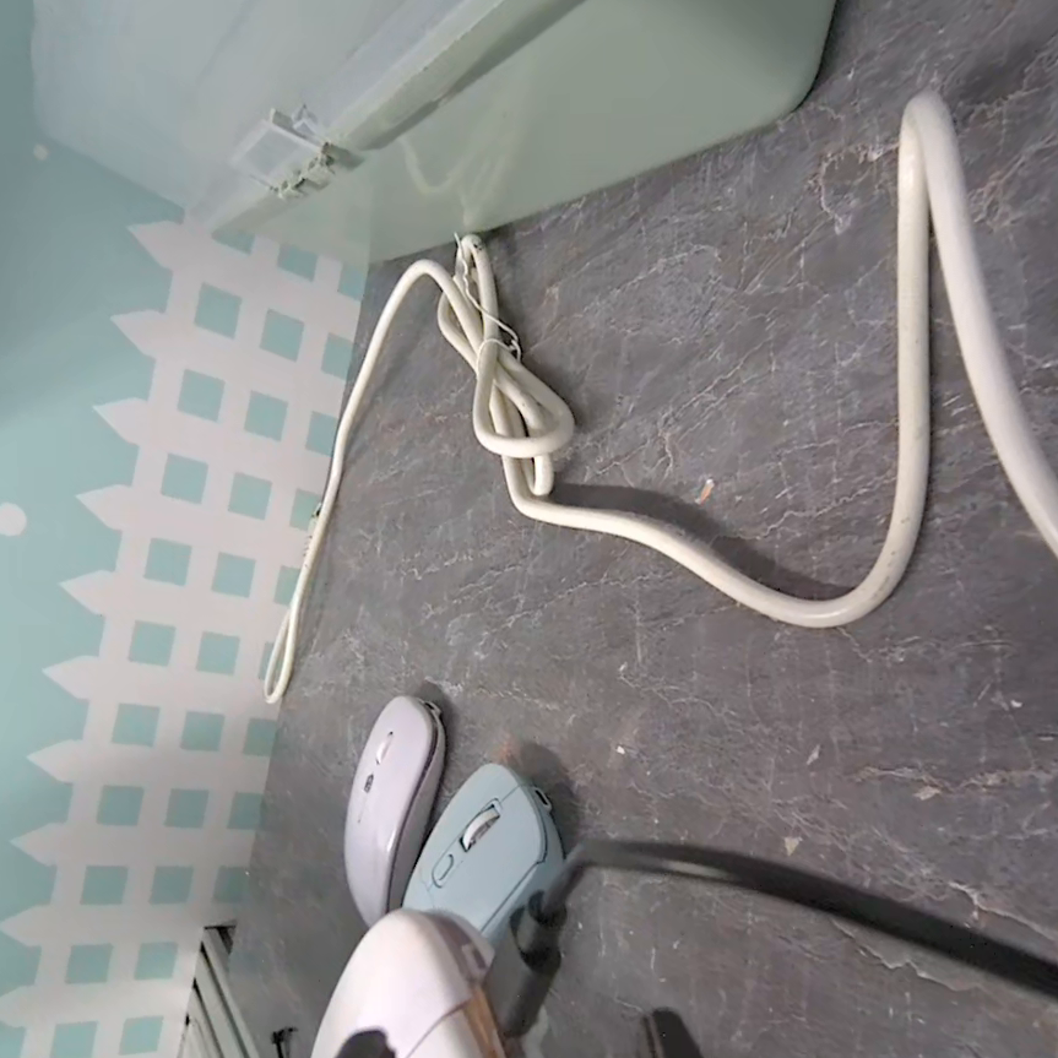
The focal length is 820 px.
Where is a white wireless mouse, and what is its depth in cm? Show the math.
Pixel: (400, 768)
Opposite edges: (359, 913), (419, 700)
Apparent size = √((419 - 359)² + (913 - 700)²) = 221 px
Real size ≈ 10.8 cm
Depth = focal length · real size / apparent size = 820 · 10.8 / 221 = 40.1 cm
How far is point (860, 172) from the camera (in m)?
0.249
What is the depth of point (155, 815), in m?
0.652
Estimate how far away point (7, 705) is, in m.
0.588
